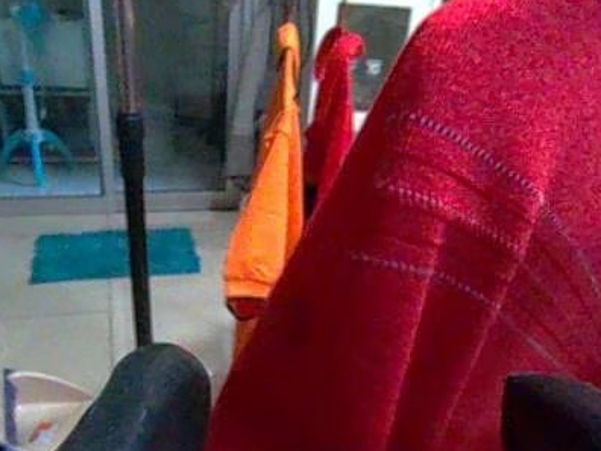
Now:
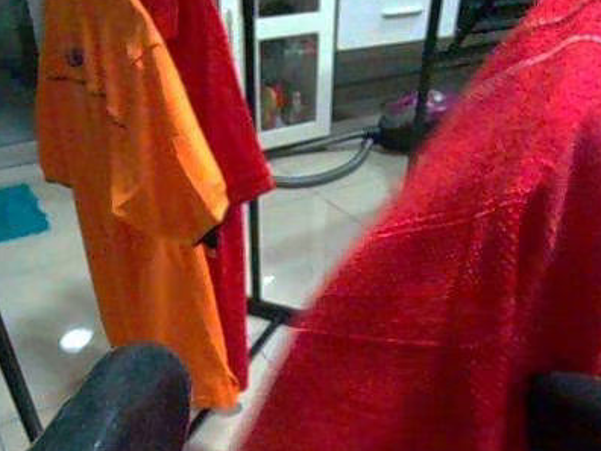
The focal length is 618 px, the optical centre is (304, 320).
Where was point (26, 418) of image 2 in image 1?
hidden
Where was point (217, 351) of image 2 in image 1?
hidden
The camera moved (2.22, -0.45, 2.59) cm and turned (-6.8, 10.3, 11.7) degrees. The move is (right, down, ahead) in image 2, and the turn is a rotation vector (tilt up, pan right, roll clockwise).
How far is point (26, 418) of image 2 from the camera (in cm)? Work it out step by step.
Match in image 1: hidden, so can't triangulate
Depth ≈ 80.4 cm
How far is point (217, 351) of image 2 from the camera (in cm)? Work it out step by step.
Match in image 1: hidden, so can't triangulate
Depth ≈ 87.9 cm
